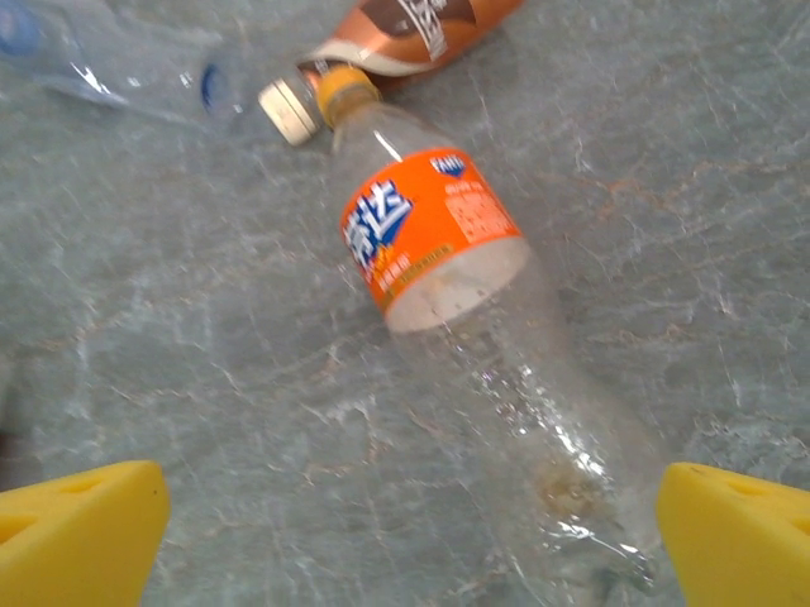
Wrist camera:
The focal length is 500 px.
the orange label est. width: 0.065 m
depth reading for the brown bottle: 0.259 m
